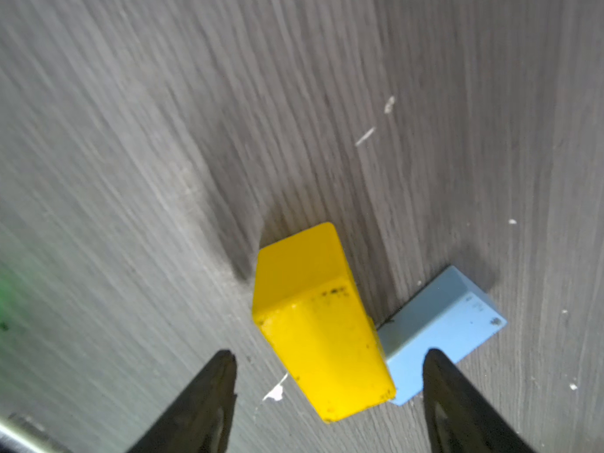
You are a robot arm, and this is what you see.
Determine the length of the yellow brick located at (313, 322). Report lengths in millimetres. Maybe 64 mm.
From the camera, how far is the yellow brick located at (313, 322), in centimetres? 8.4 cm or so.
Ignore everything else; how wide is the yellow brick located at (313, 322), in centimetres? Around 2.8 cm across.
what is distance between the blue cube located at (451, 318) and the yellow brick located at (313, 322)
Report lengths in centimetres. My estimate is 5.9 cm.
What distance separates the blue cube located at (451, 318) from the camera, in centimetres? The blue cube located at (451, 318) sits about 11.2 cm away.
